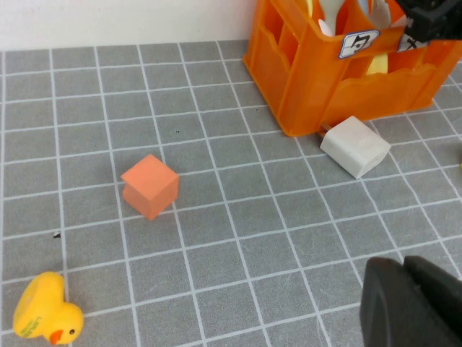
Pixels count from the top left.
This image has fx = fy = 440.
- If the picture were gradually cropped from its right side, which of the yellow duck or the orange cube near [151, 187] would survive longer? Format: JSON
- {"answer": "the yellow duck"}
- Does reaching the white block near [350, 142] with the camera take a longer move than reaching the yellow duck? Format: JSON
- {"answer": "yes"}
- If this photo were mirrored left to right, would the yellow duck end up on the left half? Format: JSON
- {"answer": "no"}
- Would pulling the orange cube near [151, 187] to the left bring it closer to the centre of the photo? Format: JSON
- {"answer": "no"}
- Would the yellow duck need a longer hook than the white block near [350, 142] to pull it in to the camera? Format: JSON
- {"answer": "no"}
